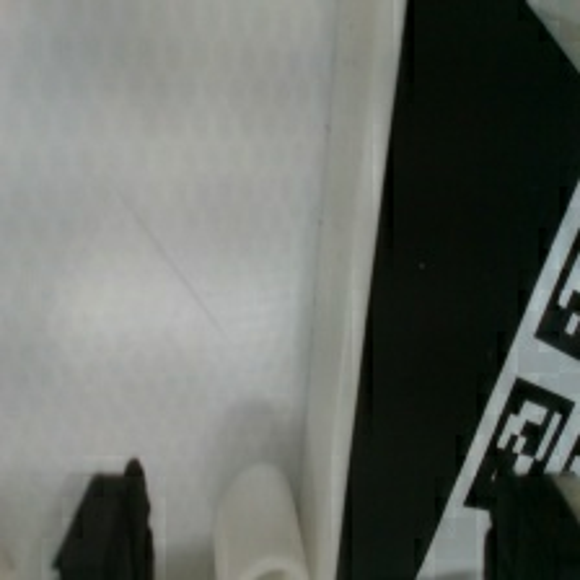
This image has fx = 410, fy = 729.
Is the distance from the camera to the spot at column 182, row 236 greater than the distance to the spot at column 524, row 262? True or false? False
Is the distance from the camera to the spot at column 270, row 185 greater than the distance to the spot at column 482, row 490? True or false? False
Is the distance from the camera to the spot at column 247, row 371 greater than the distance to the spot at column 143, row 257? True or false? True
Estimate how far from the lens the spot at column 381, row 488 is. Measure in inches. Around 7.7 inches
